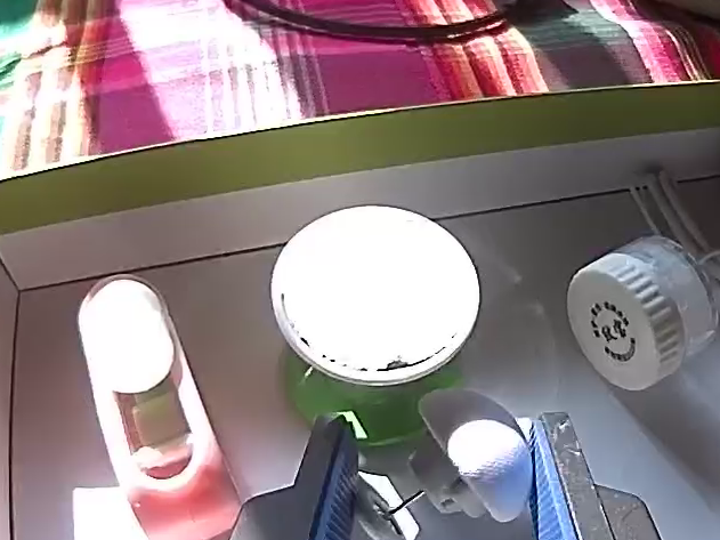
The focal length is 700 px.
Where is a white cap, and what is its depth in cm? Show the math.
Position in the image: (640, 311)
Edges: (608, 253), (673, 371)
Apparent size = √((673 − 608)² + (371 − 253)²) = 135 px
Real size ≈ 2.6 cm
Distance from the camera = focal length × real size / apparent size = 700 × 2.6 / 135 = 13.5 cm
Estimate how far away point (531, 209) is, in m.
0.169
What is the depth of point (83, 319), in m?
0.116
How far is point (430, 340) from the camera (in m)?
0.110
